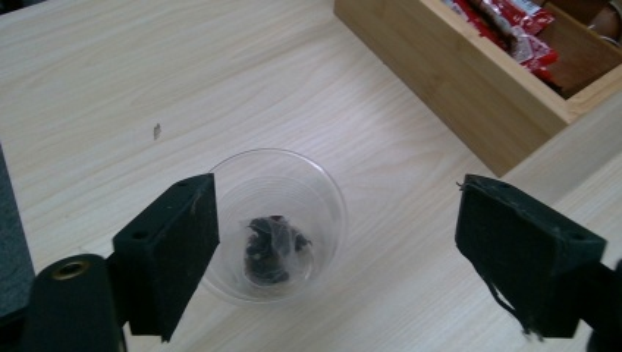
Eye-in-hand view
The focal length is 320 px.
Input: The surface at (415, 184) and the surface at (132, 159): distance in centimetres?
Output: 22.7
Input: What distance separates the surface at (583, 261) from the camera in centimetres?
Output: 6.4
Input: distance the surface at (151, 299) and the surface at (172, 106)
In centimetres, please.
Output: 24.7
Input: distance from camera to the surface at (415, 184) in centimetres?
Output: 25.0
